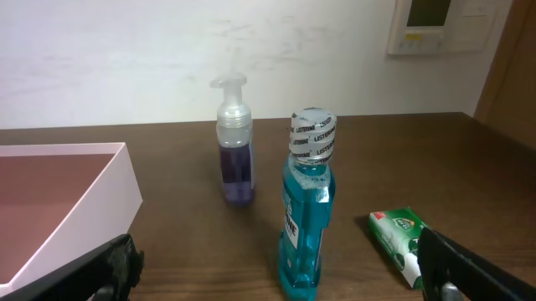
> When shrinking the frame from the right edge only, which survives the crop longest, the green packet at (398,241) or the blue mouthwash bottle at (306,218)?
the blue mouthwash bottle
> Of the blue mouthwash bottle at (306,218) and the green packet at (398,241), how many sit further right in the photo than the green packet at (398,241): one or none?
none
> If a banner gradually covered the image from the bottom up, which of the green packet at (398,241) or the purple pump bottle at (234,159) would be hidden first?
the green packet
